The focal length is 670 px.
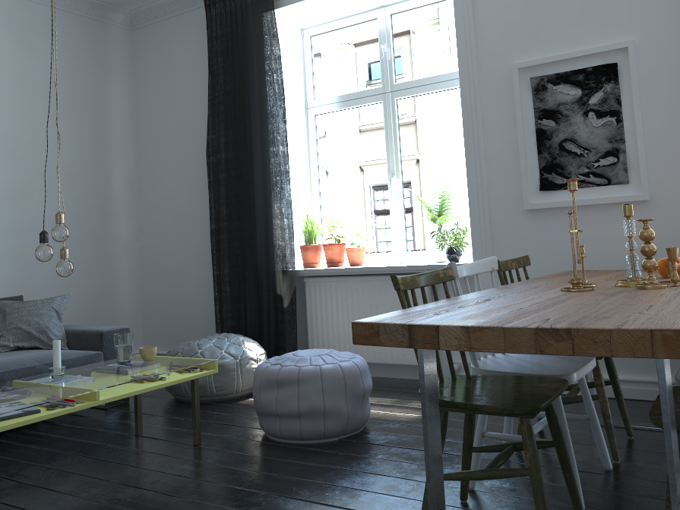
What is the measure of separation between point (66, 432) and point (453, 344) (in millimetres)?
2802

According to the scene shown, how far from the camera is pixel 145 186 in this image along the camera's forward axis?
5.85 meters

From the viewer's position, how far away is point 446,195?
15.8 ft

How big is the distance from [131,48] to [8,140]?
1.51 meters

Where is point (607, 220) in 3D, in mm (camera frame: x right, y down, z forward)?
(1502, -196, 3769)

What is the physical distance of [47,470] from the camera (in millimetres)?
3089

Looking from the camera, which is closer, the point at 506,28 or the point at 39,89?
the point at 506,28

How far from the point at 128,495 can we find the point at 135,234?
349 cm

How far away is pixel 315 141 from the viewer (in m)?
5.42

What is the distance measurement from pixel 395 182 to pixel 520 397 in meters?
3.11

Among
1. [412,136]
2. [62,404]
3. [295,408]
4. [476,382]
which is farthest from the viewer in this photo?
[412,136]

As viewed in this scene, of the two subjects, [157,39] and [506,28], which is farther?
[157,39]

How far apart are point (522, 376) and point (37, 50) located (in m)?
4.55

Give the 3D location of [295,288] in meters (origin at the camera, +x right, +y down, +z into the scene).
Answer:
(-0.32, 0.24, 4.87)

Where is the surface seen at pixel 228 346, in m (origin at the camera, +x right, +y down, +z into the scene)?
(-0.71, 0.58, 4.33)

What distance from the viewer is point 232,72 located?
506cm

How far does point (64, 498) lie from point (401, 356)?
238 cm

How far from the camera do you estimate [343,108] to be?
5.26 meters

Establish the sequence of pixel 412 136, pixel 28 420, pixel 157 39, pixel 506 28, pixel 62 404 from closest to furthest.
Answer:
1. pixel 28 420
2. pixel 62 404
3. pixel 506 28
4. pixel 412 136
5. pixel 157 39

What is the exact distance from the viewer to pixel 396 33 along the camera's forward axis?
4971 millimetres

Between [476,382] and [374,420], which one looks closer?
[476,382]

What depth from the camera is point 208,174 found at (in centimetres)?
525

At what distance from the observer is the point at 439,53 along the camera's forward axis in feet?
15.7
